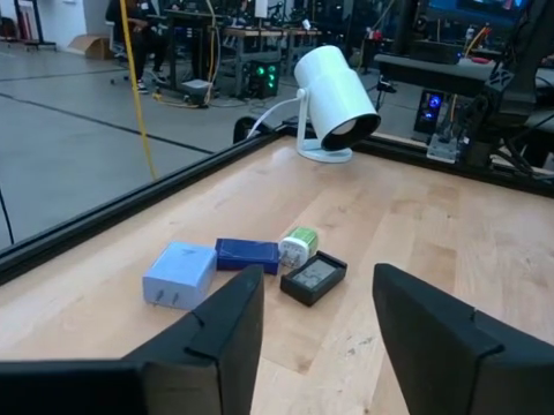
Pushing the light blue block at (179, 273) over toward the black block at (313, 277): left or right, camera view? right
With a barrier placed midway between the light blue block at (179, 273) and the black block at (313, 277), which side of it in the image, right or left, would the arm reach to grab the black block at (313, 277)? right
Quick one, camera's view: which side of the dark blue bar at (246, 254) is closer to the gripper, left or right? right
